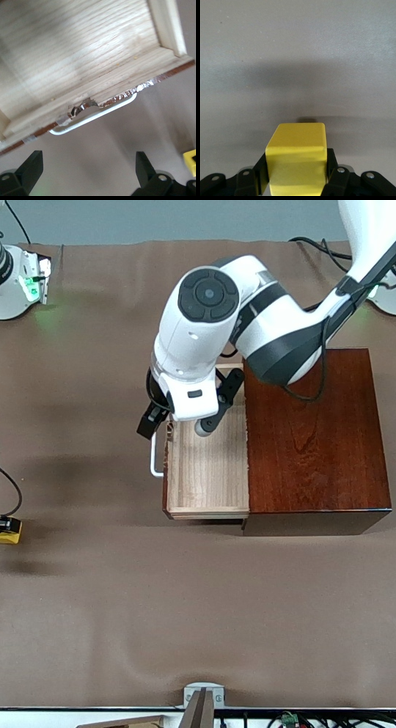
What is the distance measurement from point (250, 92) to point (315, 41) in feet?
0.322

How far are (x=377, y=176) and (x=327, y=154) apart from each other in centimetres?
4.7

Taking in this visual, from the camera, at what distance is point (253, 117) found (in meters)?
0.206

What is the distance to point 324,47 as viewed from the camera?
0.563ft

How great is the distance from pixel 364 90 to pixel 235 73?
15.3 cm

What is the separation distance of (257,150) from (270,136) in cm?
3.0

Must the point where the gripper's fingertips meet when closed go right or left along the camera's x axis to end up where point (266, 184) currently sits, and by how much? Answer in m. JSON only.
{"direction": "left", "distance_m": 0.027}

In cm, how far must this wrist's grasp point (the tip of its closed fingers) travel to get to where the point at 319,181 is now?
3.4

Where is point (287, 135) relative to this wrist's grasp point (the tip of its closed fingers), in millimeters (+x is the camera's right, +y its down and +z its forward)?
(-12, -23, -5)

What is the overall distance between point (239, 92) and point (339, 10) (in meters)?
0.149

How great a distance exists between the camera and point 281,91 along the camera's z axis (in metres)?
0.192

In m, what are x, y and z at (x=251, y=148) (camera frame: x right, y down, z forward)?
(-0.062, 0.069, 0.217)

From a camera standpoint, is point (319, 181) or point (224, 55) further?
point (224, 55)

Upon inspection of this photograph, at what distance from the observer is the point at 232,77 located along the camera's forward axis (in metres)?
0.198

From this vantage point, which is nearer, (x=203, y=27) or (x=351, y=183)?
(x=351, y=183)

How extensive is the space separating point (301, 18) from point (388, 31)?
0.092 m

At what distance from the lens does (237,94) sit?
202 mm

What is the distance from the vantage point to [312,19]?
0.167 m

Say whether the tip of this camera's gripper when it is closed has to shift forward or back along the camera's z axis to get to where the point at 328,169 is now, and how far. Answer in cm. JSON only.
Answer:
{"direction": "back", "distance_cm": 4.3}

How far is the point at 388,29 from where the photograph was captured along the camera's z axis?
0.511ft

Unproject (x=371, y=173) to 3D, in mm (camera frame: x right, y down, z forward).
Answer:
(50, 51, 102)

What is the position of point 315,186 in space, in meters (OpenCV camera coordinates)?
(0.015, 0.079, 0.138)

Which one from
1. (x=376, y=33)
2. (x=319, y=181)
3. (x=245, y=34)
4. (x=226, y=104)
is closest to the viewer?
(x=319, y=181)

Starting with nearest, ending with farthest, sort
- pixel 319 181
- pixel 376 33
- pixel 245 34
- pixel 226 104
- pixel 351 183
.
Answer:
1. pixel 351 183
2. pixel 319 181
3. pixel 376 33
4. pixel 245 34
5. pixel 226 104

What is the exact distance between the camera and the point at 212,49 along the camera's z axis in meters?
0.195

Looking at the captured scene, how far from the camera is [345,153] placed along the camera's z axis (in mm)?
195

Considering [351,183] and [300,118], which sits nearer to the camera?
[351,183]
